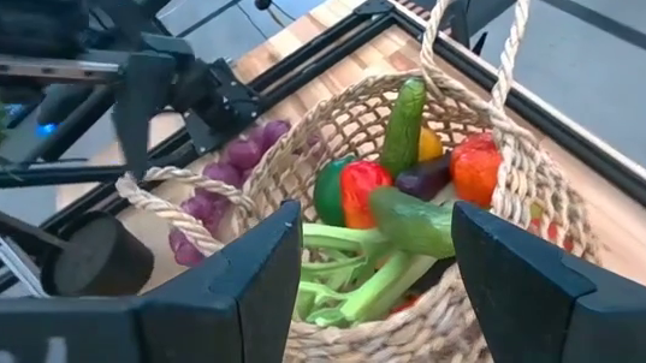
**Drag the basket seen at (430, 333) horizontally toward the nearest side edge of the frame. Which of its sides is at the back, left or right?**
left

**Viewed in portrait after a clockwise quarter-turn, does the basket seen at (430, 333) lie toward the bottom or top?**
bottom

